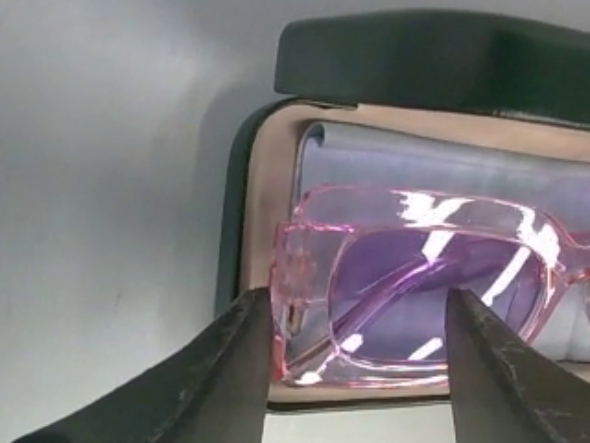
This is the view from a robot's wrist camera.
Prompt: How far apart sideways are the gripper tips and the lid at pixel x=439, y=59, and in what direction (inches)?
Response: 0.5 inches right.

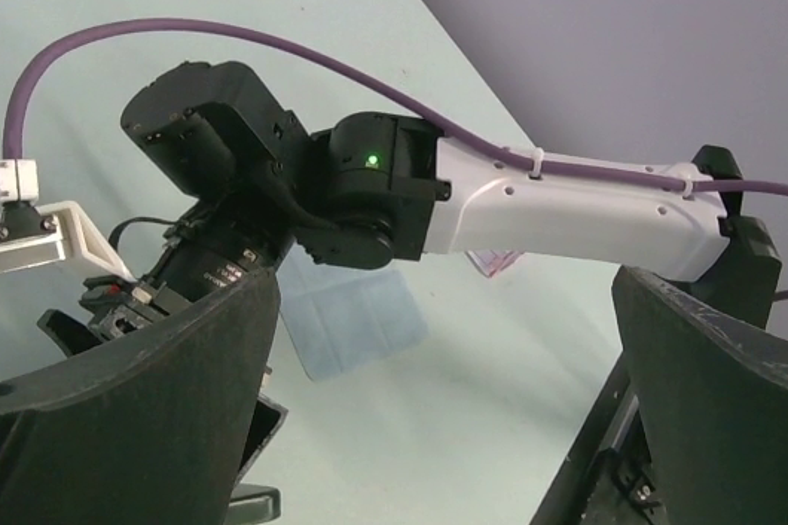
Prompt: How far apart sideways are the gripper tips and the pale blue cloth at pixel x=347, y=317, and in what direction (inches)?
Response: 3.4 inches left.

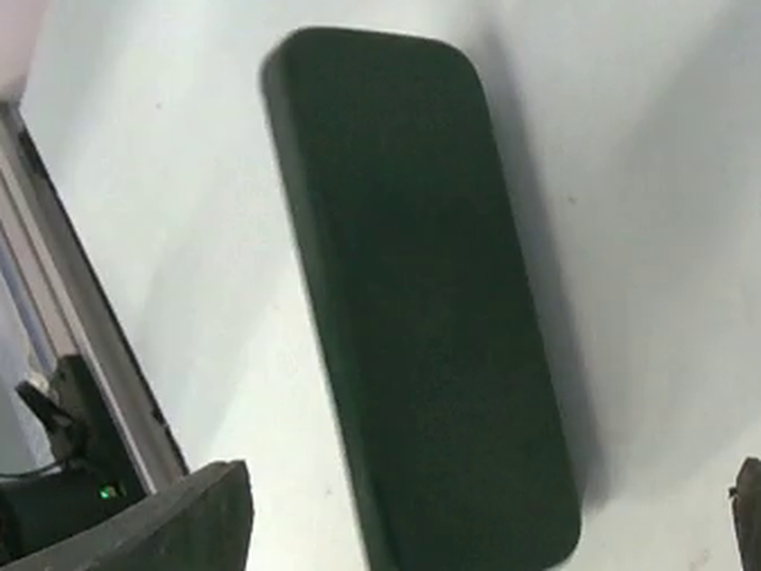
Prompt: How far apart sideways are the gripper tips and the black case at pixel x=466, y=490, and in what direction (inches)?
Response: 0.3 inches left.

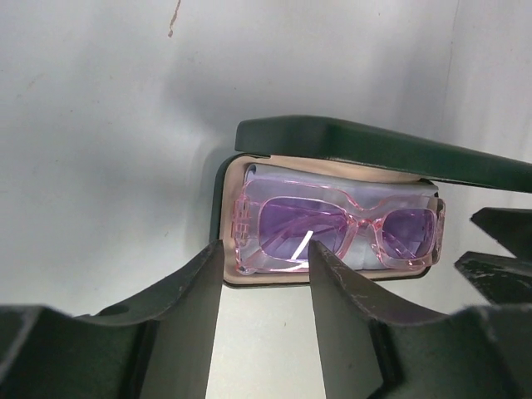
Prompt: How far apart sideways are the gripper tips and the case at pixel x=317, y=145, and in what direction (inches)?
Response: 0.7 inches right.

